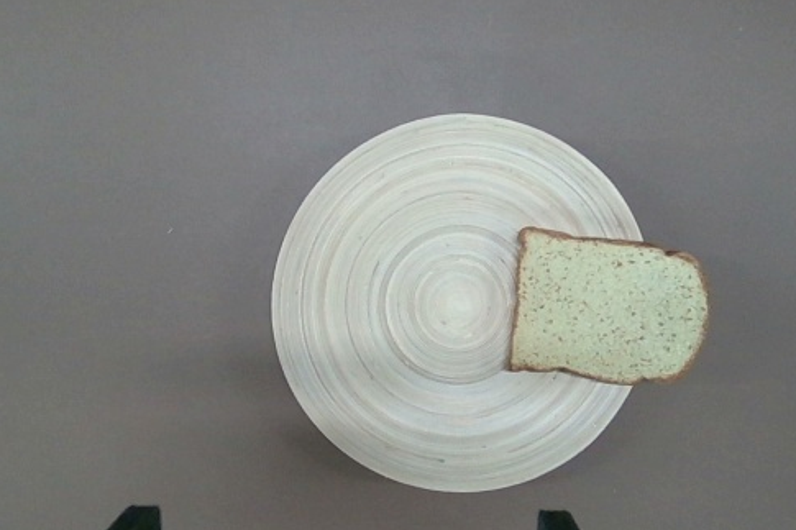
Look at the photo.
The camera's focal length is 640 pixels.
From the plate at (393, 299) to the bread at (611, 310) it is 0.171 meters.
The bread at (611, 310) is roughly 0.137 meters across.
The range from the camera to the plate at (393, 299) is 0.526 meters.
